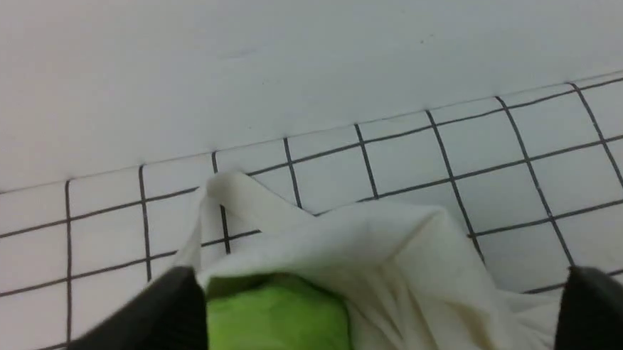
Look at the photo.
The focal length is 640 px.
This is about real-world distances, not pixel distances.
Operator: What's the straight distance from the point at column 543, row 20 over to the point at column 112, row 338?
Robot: 336 mm
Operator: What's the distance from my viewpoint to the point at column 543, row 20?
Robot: 363 mm
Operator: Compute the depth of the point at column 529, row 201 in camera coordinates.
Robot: 380 mm
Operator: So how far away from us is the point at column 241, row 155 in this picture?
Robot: 430 mm
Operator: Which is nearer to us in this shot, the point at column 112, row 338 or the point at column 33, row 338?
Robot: The point at column 112, row 338
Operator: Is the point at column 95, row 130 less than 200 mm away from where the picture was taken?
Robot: Nope
